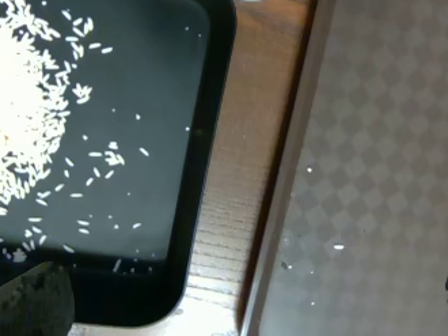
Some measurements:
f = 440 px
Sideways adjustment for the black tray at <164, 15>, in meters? 0.052 meters left
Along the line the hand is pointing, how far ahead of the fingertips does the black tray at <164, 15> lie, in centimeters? 18.0 centimeters
